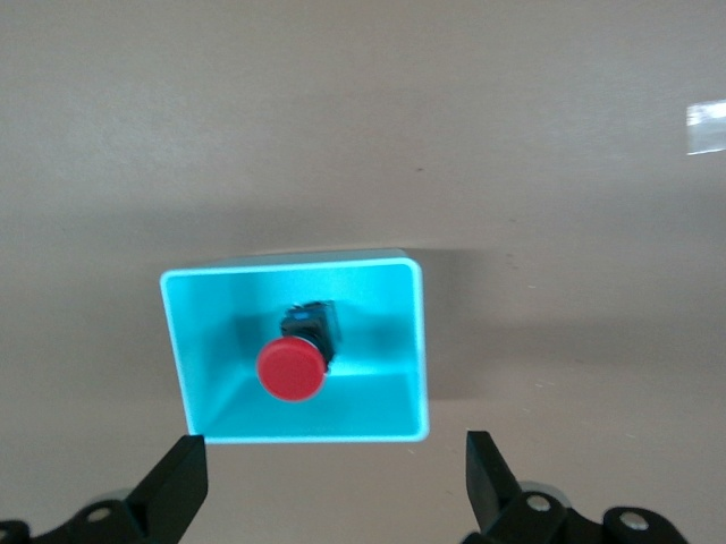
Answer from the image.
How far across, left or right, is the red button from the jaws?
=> left by 3.0 cm
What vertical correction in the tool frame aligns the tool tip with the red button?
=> up by 0.8 cm
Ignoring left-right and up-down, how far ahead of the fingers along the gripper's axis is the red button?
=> about 7.3 cm
